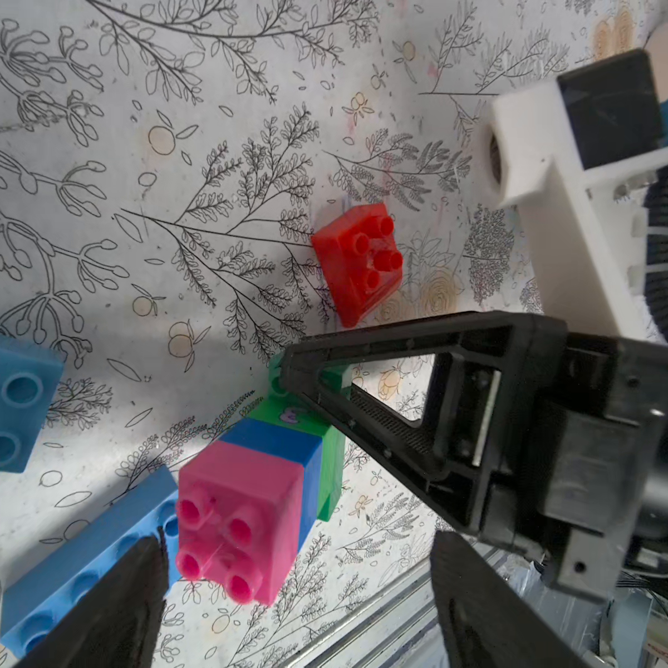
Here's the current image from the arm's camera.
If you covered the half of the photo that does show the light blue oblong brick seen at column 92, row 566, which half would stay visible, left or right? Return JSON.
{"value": "right"}
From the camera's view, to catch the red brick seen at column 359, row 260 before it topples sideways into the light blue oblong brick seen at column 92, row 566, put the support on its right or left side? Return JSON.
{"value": "left"}
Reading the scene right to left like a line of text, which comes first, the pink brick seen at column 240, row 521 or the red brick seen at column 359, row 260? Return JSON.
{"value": "the red brick"}
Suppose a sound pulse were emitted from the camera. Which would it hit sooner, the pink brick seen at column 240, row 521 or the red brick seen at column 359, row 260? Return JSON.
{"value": "the pink brick"}
